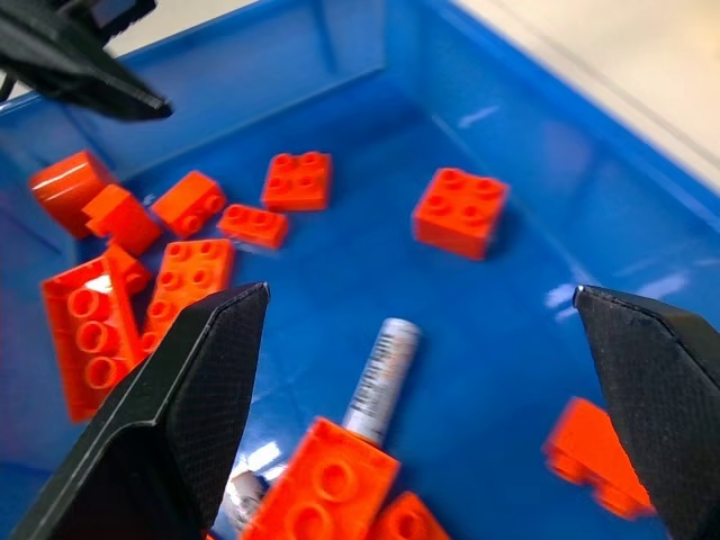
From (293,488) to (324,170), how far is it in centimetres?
15.3

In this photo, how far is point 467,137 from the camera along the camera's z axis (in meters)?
0.23

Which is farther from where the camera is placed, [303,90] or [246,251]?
[303,90]

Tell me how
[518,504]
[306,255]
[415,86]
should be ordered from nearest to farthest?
[518,504] < [306,255] < [415,86]

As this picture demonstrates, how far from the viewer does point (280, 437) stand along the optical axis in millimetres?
173

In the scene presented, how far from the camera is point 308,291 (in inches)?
8.08

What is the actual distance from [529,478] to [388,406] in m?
0.05

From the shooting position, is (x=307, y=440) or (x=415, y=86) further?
(x=415, y=86)

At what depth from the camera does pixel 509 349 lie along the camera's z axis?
175 millimetres

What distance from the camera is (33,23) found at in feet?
0.41

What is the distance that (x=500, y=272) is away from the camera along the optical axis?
19.3 cm

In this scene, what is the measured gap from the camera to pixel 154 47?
22.8 cm

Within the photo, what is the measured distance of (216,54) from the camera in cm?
24.2

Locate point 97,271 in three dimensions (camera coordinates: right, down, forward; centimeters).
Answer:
(-11.9, 0.1, 20.2)

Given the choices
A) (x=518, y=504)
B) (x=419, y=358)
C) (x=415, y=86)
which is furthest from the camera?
(x=415, y=86)

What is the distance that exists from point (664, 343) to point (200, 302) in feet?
0.26

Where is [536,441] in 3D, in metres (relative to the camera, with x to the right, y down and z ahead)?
(0.062, 0.060, 0.154)

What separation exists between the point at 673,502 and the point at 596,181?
0.409 feet

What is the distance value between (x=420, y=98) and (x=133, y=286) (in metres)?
0.19

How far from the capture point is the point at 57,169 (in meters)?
0.23

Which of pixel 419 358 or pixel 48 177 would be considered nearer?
pixel 419 358

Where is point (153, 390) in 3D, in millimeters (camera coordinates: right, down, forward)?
(-28, 17, 61)

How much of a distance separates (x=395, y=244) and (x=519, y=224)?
2.25 inches
